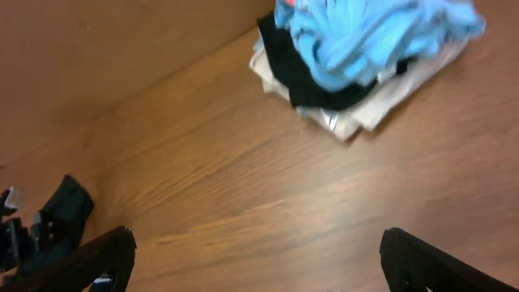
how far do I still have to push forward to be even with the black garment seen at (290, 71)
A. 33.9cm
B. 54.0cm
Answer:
A.
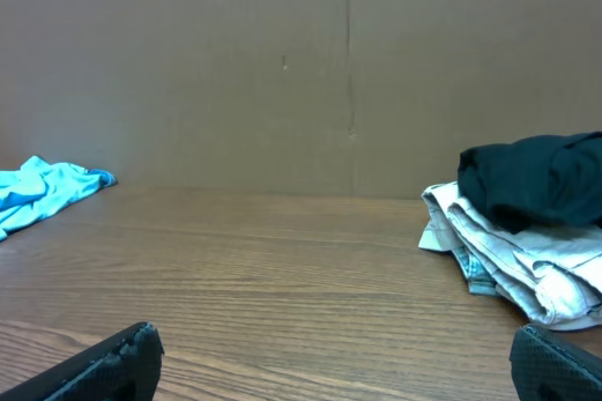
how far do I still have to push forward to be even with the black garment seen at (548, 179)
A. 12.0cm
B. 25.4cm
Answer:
B.
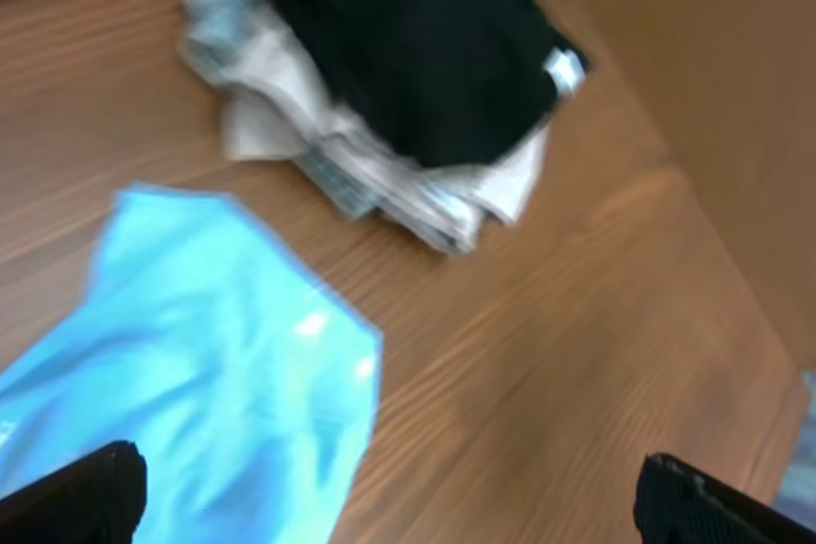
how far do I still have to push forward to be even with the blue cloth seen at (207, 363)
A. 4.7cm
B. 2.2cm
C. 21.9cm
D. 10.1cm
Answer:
C.
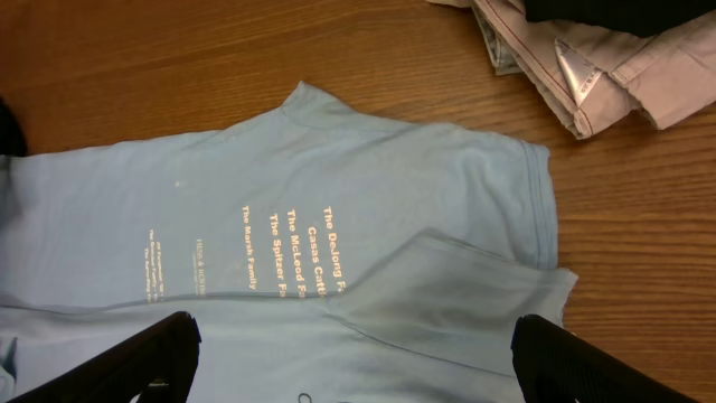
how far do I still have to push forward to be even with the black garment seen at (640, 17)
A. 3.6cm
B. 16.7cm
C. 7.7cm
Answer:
B.
